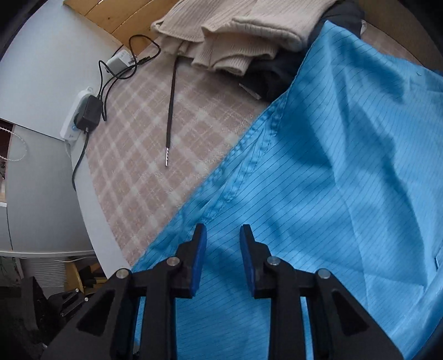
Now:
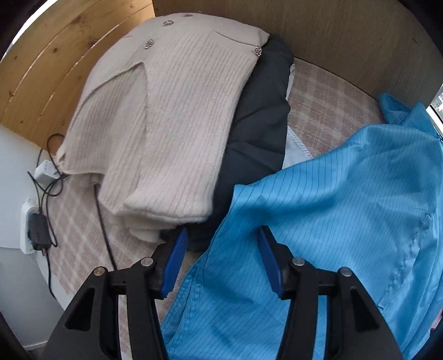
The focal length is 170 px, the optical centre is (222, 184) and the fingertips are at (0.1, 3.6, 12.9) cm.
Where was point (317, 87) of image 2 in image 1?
[383, 43]
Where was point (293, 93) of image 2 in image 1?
[365, 37]
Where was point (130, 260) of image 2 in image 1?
[193, 113]
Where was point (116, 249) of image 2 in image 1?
[179, 106]
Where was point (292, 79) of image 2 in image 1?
[364, 28]
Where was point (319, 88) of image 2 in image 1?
[384, 44]
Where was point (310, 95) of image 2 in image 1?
[378, 44]
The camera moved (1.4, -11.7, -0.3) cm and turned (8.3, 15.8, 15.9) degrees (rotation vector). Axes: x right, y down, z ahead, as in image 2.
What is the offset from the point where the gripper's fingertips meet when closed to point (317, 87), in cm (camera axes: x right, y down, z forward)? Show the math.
Match in image 1: (383, 43)
Lens distortion: too large to triangulate
Depth by eye ≈ 17.3 cm
Right of the camera ≈ 12.7 cm
Down from the camera ≈ -13.0 cm
Offset = (right, down, depth) - fingertips = (12.7, -13.0, 17.3) - (0.1, 3.6, 12.9) = (12.6, -16.6, 4.4) cm
If I closed now, would that point be between the fingertips? no
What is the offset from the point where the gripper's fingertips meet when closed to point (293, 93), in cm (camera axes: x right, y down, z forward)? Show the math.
Match in image 1: (365, 37)
Lens distortion: too large to triangulate
Depth by eye ≈ 17.4 cm
Right of the camera ≈ 8.7 cm
Down from the camera ≈ -11.3 cm
Offset = (right, down, depth) - fingertips = (8.7, -11.3, 17.4) - (0.1, 3.6, 12.9) = (8.6, -14.9, 4.5) cm
If I closed now, would that point be between the fingertips? no
